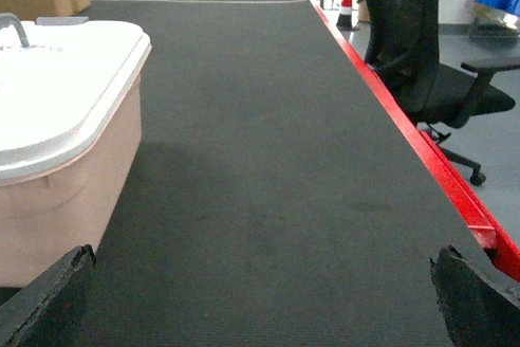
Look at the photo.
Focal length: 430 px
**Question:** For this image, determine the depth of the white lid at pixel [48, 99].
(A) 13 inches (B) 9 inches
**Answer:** (A)

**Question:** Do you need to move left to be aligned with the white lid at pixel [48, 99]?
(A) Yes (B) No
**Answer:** (A)

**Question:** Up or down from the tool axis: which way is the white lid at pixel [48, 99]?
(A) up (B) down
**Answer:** (B)

